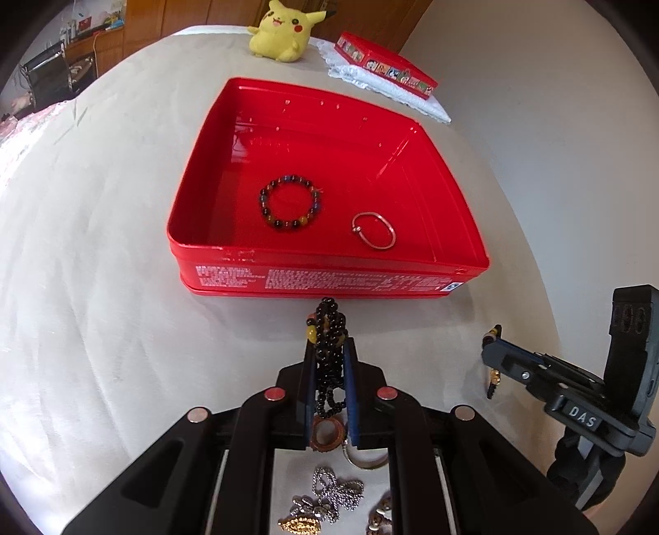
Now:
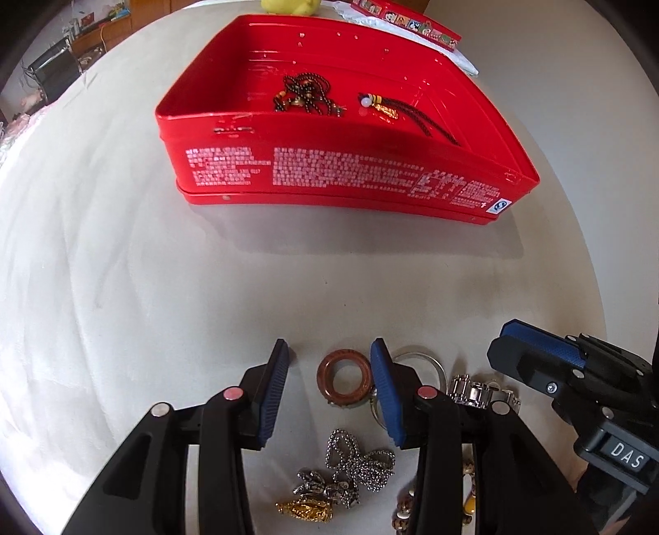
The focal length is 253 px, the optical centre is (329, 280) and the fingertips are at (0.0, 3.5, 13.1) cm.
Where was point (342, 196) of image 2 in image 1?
[320, 293]
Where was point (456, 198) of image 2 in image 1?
[413, 287]
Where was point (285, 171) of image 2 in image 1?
[276, 281]
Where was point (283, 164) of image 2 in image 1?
[275, 278]
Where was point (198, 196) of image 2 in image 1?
[202, 291]
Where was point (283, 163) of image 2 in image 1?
[275, 277]
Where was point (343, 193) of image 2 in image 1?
[321, 291]
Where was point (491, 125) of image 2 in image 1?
[453, 205]
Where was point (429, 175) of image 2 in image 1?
[391, 278]
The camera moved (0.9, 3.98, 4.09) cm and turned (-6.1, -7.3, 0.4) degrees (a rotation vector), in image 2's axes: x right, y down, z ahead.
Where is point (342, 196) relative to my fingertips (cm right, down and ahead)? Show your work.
Match in image 1: (320, 293)
Lens distortion: small
Corrected for the turn = (320, 293) rotated by (6.1, 7.3, -0.4) degrees = (352, 266)
Shift in y = 266 - 196 = 70 px
Pixels from centre = 266 - 280 = -14 px
Depth = (focal length · move down - pixels from centre · move ahead) / shift = (253 · 3.98 - (-14) · 4.09) / 70 = (1006.94 - (-57.26)) / 70 = 1064.2 / 70 = 15.2 cm
Right of the camera ≈ 0.9 cm
Down from the camera ≈ -5.3 cm
Offset = (right, down, depth) - fingertips = (0.9, -5.3, 15.2) - (0.0, 3.5, 13.1) = (0.9, -8.8, 2.1) cm
Would the fingertips close on that exact spot? no
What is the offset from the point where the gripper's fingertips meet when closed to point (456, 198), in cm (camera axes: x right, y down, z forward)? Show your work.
Match in image 1: (413, 287)
Lens distortion: too large to triangulate
Depth ≈ 14.9 cm
Right of the camera ≈ 8.6 cm
Down from the camera ≈ -5.5 cm
Offset = (right, down, depth) - fingertips = (8.6, -5.5, 14.9) - (0.0, 3.5, 13.1) = (8.6, -9.0, 1.8) cm
Would the fingertips close on that exact spot? no
